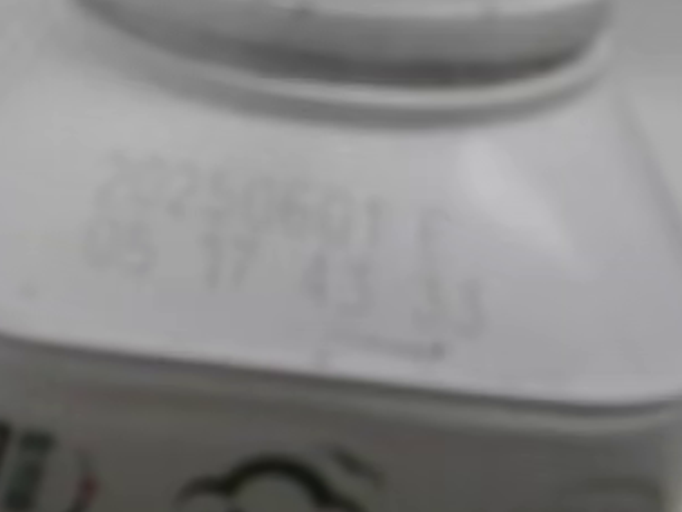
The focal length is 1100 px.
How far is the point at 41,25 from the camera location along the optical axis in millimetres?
300

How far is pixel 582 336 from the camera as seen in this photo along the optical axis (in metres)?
0.229

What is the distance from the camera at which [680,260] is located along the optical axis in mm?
253

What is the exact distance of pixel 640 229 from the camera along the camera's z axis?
0.865 ft

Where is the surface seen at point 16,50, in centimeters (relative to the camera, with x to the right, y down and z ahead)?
(-8.7, -5.5, 28.6)

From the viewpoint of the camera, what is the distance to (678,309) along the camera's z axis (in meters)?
0.238

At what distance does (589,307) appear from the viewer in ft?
0.778

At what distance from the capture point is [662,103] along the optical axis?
0.295 meters

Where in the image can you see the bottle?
(298, 323)

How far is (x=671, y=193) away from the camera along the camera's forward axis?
26.7 cm

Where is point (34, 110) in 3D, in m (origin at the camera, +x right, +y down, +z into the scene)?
(-0.076, -0.036, 0.267)
